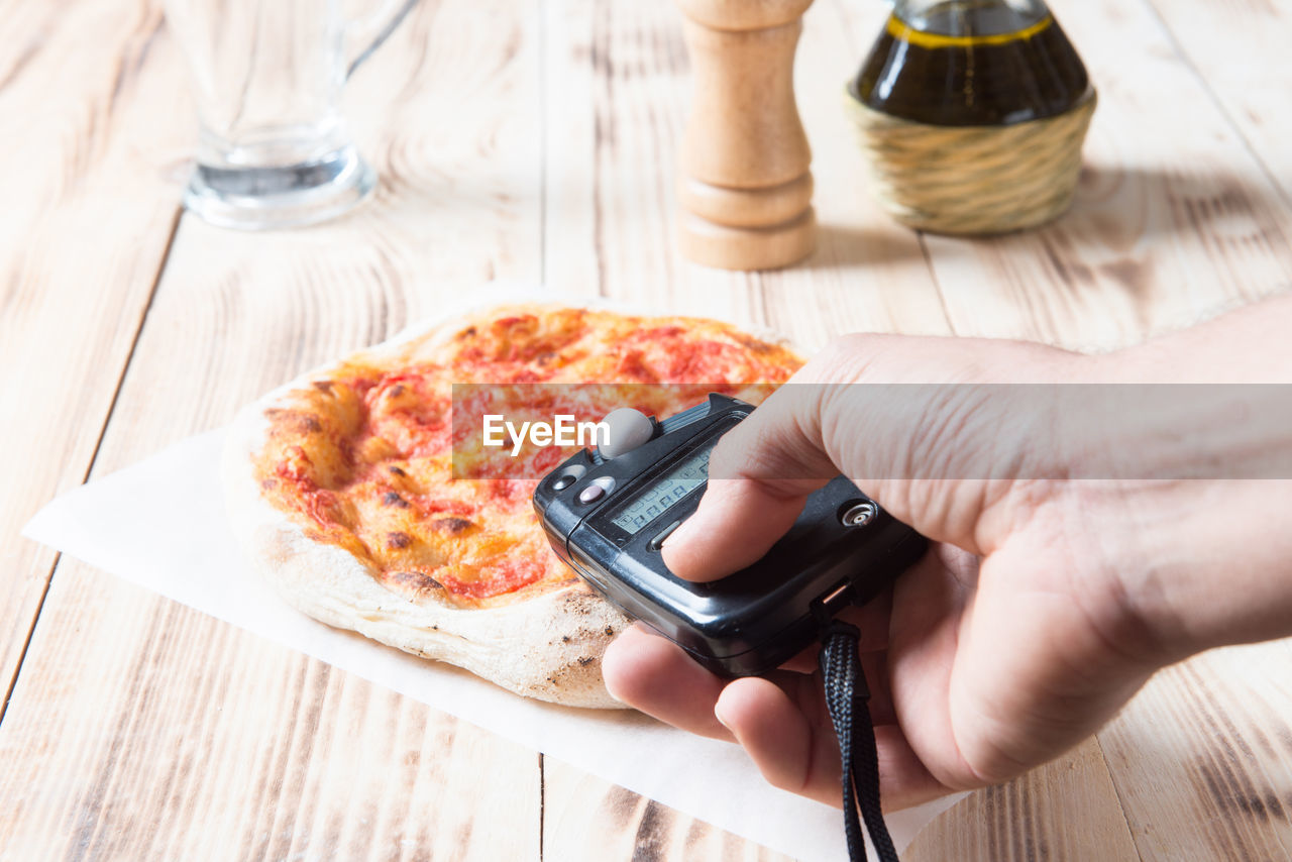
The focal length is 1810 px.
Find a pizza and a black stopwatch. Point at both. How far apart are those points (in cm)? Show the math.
Pizza: at (452, 502), depth ≈ 52.6 cm
Black stopwatch: at (743, 604), depth ≈ 42.5 cm
Offset across the image ≈ 8.2 cm
Depth offset = 52.6 - 42.5 = 10.1 cm
Straight-line distance = sqrt(offset across the image^2 + depth offset^2) = sqrt(8.2^2 + 10.1^2) = 13.0 cm
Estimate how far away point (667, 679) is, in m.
0.44
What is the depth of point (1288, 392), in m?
0.36
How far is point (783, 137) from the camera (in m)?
0.65
